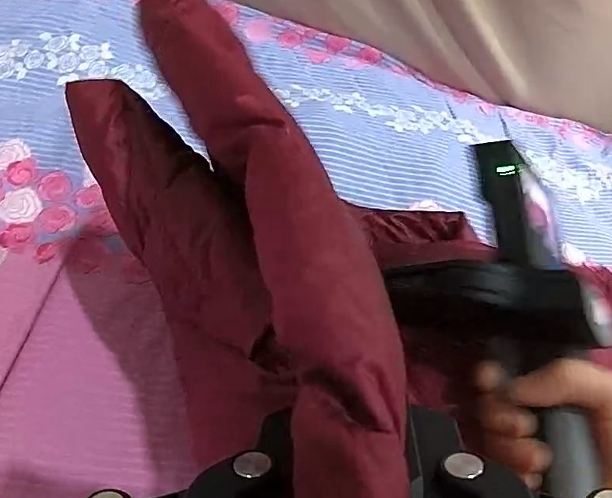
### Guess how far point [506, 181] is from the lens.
23.8 centimetres.

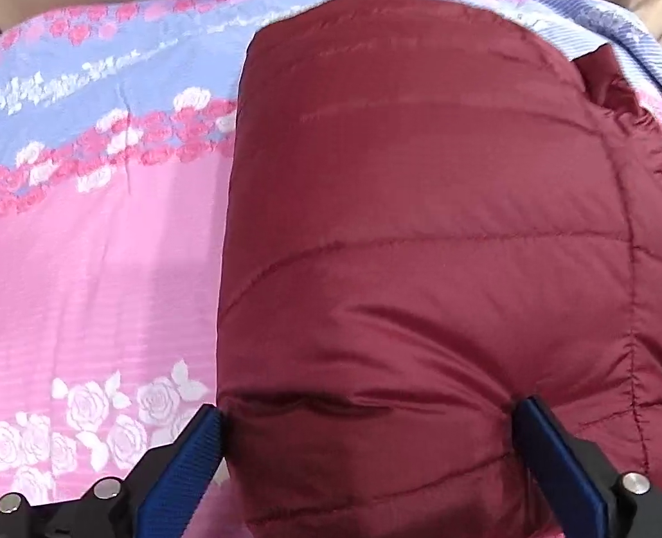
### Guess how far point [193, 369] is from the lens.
16.8 centimetres.

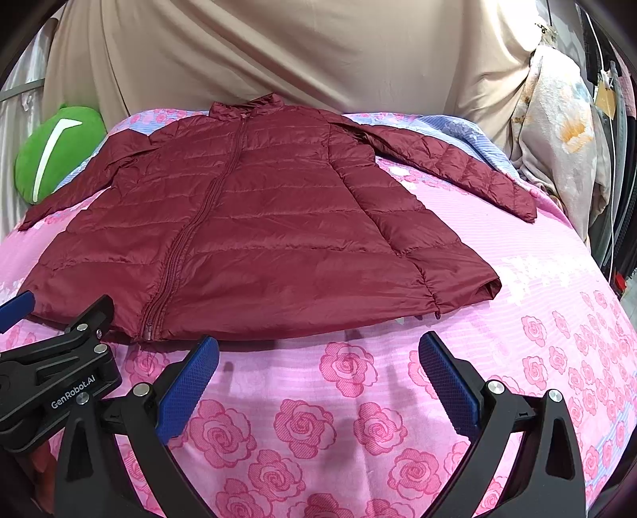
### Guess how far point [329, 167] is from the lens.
33.5 centimetres.

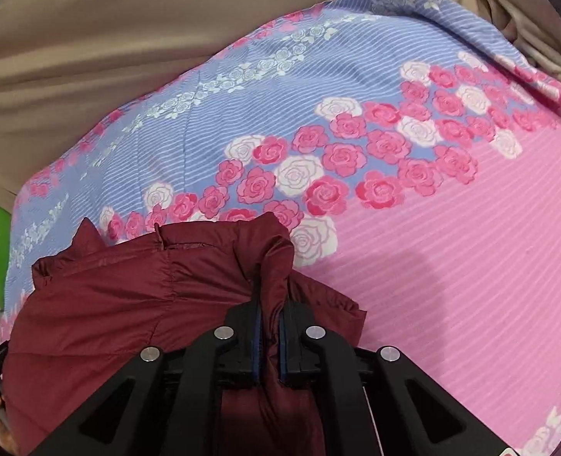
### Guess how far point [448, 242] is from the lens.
10.7 centimetres.

